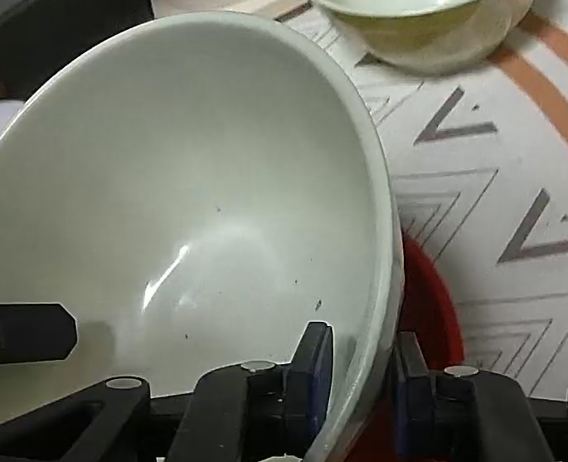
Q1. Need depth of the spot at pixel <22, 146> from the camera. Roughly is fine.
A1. ~7in

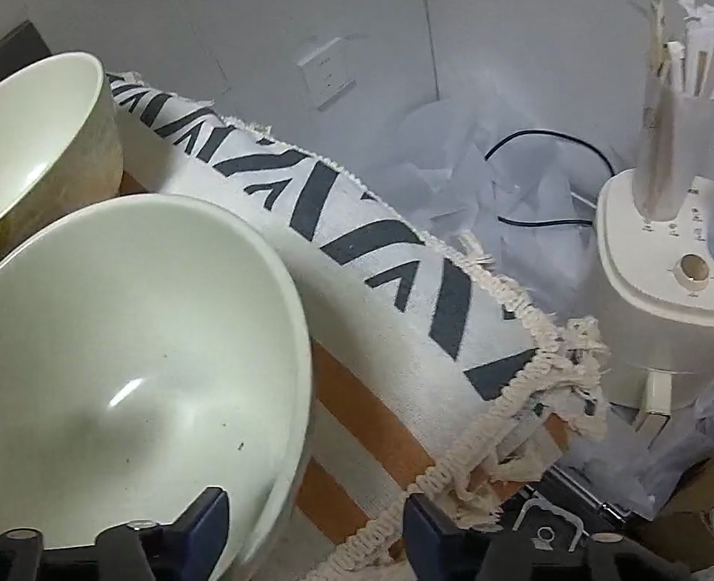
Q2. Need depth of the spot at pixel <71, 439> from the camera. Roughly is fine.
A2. ~7in

